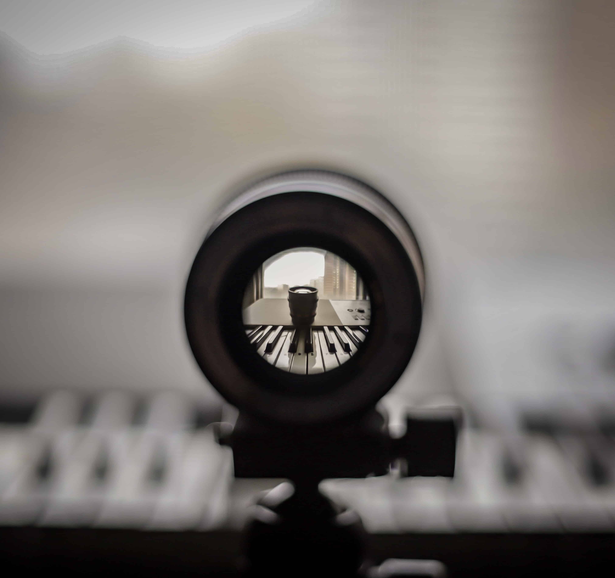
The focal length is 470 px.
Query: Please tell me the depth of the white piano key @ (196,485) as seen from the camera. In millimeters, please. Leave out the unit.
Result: 192
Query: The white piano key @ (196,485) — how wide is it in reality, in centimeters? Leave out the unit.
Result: 2.5
